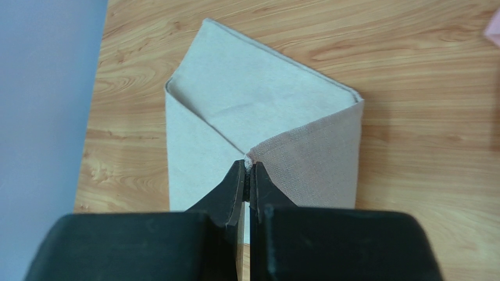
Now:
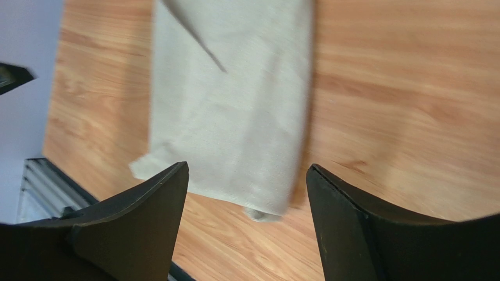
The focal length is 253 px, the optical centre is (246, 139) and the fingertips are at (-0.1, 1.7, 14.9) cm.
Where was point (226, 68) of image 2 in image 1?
[227, 135]
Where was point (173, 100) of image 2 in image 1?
[187, 168]
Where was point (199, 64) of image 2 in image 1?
[205, 136]
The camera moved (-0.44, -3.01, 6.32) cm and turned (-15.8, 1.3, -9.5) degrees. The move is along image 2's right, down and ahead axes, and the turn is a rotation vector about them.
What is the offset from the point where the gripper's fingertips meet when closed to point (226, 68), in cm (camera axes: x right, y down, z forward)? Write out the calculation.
Same point in image 1: (227, 135)
Lens distortion: small
Corrected for the turn = (227, 135) rotated by (15.8, -1.3, 9.5) degrees = (227, 60)
Disparity in y = 60 - 68 = -8 px, too small to triangulate
Estimated depth ≈ 30.1 cm
Right of the camera ≈ -2.4 cm
Down from the camera ≈ -8.6 cm
From the fingertips = (right, down, depth) - fingertips = (-2.4, -8.6, 30.1) - (-0.1, 1.7, 14.9) = (-2.3, -10.3, 15.2) cm
Between the fingers? no
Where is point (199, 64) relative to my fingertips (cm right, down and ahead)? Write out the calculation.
Same point in image 1: (205, 136)
Lens distortion: small
Corrected for the turn = (205, 136) rotated by (15.8, -1.3, 9.5) degrees = (204, 57)
Disparity in y = 57 - 64 = -7 px, too small to triangulate
Estimated depth ≈ 32.2 cm
Right of the camera ≈ -6.0 cm
Down from the camera ≈ -9.7 cm
From the fingertips = (right, down, depth) - fingertips = (-6.0, -9.7, 32.2) - (-0.1, 1.7, 14.9) = (-5.9, -11.4, 17.3) cm
Between the fingers? no
